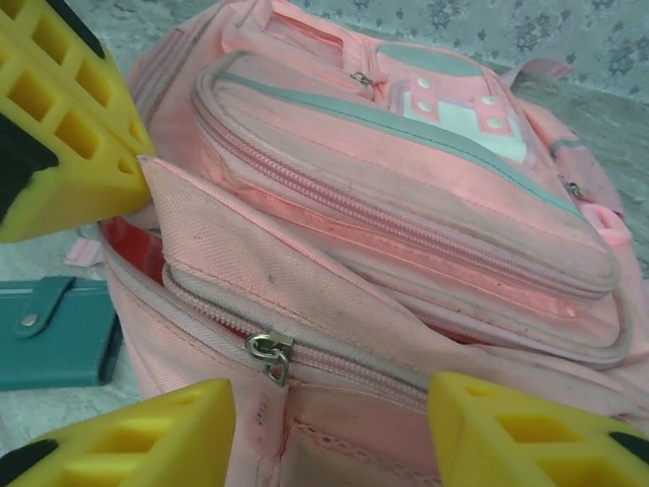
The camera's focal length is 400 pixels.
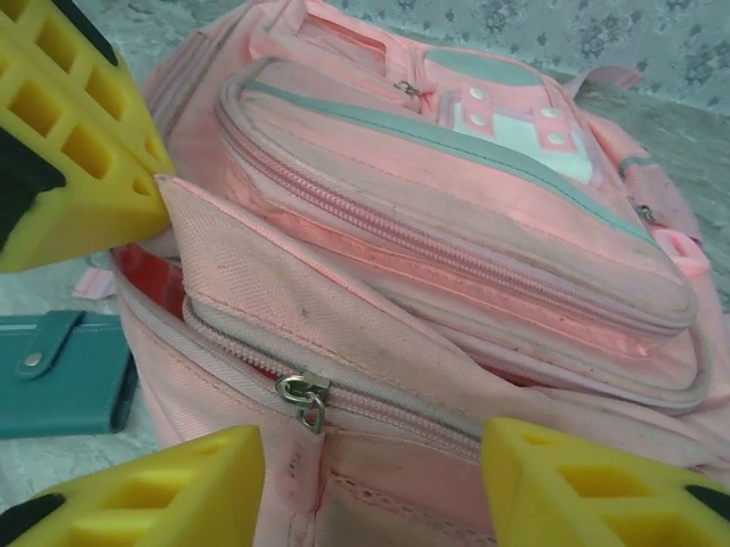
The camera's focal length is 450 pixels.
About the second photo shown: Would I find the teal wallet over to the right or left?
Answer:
Left
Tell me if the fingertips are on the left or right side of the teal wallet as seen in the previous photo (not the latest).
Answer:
Right
